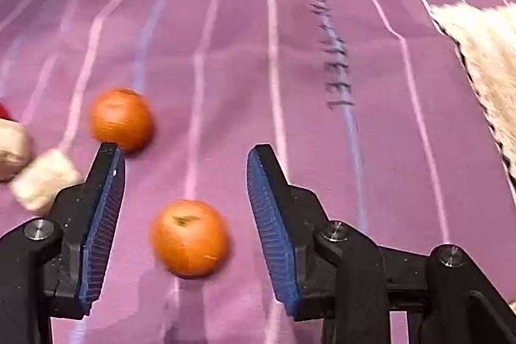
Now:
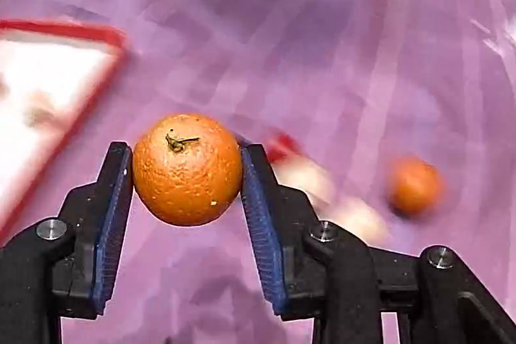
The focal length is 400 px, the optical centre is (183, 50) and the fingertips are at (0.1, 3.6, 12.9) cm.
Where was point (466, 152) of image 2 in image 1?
[194, 69]
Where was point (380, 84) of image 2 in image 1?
[97, 29]
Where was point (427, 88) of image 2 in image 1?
[157, 18]
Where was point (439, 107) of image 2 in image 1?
[167, 32]
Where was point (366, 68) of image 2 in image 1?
[87, 19]
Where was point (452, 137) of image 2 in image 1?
[180, 59]
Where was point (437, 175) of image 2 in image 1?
[155, 104]
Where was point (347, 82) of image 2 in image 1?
[62, 37]
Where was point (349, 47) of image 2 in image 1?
[72, 4]
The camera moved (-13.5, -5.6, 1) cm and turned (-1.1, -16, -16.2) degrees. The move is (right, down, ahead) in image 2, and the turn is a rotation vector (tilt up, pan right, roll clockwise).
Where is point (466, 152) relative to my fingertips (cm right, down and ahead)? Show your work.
In image 1: (194, 69)
Lens distortion: too large to triangulate
Depth: about 23.1 cm
Right of the camera: about 20.8 cm
Down from the camera: about 7.4 cm
From the fingertips = (right, down, depth) - fingertips = (20.8, 7.4, 23.1) - (0.1, 3.6, 12.9) = (20.7, 3.8, 10.2) cm
Between the fingers? no
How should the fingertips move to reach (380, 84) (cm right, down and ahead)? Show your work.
In image 1: (97, 29)
Lens distortion: too large to triangulate
Depth: about 30.1 cm
Right of the camera: about 16.3 cm
Down from the camera: about 2.8 cm
From the fingertips = (right, down, depth) - fingertips = (16.3, 2.8, 30.1) - (0.1, 3.6, 12.9) = (16.2, -0.8, 17.2) cm
Between the fingers? no
